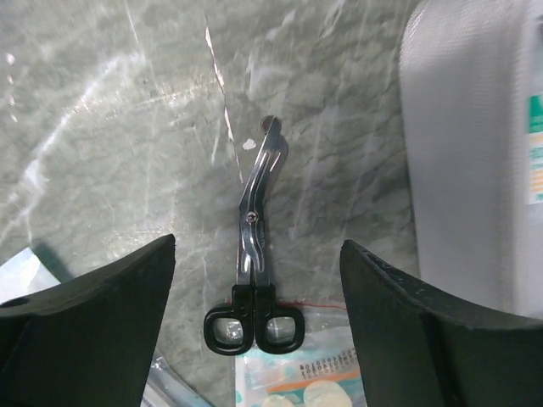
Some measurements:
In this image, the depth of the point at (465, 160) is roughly 12.5 centimeters.
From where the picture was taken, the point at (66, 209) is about 18.9 centimeters away.
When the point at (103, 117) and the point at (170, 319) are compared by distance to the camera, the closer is the point at (103, 117).
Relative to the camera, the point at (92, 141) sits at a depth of 17.9 centimeters.
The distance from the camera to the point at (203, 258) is 19.9 centimeters.
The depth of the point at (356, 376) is 21.6 centimeters.
